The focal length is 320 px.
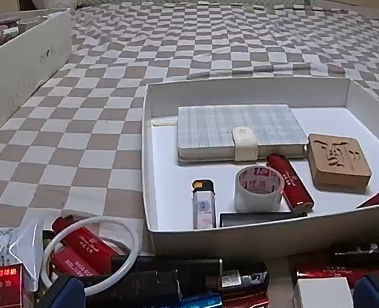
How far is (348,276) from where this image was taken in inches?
8.38

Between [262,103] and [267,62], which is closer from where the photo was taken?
[262,103]

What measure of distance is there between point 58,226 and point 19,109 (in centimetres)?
30.7

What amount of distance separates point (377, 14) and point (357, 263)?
134.6 centimetres

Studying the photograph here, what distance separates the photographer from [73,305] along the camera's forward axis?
0.097 metres

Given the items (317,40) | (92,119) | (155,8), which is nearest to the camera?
(92,119)

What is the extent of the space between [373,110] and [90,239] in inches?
15.68

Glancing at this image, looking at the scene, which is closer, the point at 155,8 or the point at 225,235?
the point at 225,235

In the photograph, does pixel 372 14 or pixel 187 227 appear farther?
pixel 372 14

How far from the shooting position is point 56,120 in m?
0.443

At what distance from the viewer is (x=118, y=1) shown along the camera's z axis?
1.110 m

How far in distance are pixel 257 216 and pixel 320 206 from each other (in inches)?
2.90

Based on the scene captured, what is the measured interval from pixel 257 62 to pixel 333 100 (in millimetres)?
200

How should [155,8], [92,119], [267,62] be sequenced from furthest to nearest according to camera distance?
[155,8], [267,62], [92,119]

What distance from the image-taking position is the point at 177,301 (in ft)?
0.637

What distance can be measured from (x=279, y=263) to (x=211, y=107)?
9.43 inches

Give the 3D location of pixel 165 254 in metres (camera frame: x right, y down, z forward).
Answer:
(-0.018, 0.072, 0.222)

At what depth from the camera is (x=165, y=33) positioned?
2.597 feet

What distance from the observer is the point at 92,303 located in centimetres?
19.4

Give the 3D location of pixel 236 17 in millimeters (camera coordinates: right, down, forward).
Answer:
(139, -432, 940)

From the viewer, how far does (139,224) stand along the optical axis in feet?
0.909

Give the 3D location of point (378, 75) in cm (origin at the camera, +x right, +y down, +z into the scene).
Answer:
(40.4, -18.0, 60.2)

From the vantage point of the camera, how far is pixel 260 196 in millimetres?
266
